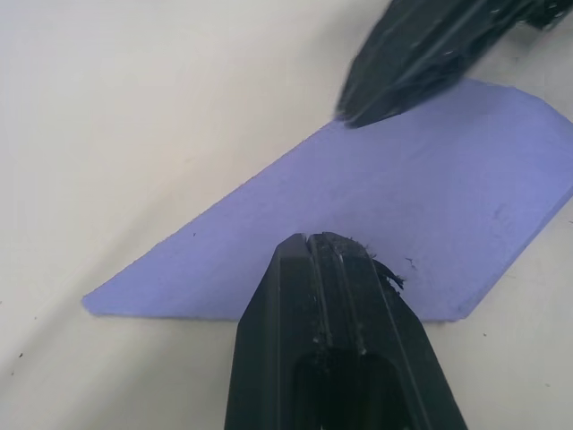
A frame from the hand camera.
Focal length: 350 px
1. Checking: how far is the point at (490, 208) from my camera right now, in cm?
10.1 centimetres
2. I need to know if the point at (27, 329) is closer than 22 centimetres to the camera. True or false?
true
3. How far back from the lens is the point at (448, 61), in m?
0.095 metres
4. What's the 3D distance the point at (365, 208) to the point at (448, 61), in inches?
1.8 inches
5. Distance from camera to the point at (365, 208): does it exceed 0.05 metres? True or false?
true
